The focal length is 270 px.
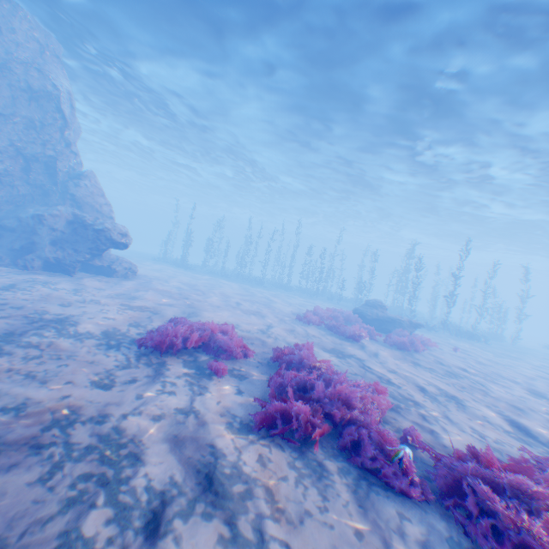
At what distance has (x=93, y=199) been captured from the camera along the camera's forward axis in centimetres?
1678

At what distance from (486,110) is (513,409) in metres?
14.4

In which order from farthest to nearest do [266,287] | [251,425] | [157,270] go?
[266,287] > [157,270] > [251,425]

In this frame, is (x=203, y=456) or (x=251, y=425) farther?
(x=251, y=425)

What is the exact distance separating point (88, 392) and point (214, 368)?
234 centimetres

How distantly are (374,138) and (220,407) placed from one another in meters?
20.3

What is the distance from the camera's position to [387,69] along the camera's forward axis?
508 inches

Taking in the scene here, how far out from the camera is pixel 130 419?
397cm

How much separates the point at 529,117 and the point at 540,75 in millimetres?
3173

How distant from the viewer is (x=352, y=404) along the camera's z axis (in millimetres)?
5023

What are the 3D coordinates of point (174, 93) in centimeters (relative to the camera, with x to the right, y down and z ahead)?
(-690, -1253, 1895)

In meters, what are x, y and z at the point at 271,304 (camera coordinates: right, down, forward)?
(-0.20, 1.98, 18.33)

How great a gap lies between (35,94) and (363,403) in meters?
20.6

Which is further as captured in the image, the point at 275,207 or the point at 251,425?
the point at 275,207

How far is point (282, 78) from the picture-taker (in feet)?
49.5

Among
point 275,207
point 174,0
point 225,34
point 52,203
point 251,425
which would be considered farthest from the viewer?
point 275,207

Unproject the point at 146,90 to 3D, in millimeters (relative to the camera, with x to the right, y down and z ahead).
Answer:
(-9074, -13019, 19422)

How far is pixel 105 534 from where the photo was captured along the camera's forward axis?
2.41 metres

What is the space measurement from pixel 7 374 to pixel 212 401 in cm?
331

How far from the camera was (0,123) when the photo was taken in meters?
13.6

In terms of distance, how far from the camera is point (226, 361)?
6.86 metres

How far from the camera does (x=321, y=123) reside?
61.4ft

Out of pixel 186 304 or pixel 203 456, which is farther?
pixel 186 304
